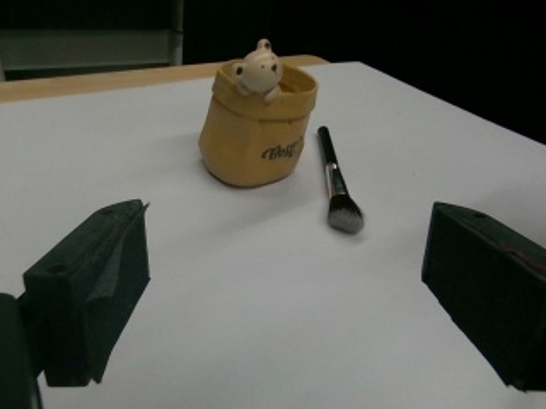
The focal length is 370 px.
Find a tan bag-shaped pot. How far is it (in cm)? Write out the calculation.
Location: (255, 128)
Edge pixels: (208, 112), (302, 136)
Apparent size = √((302 - 208)² + (136 - 112)²) = 97 px
True size ≈ 7.3 cm
Depth = focal length · true size / apparent size = 370 · 7.3 / 97 = 27.8 cm
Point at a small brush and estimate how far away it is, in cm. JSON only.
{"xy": [345, 212], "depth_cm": 26.2}
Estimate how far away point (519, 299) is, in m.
0.067
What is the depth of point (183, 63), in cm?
174.2
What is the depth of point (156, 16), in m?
1.599
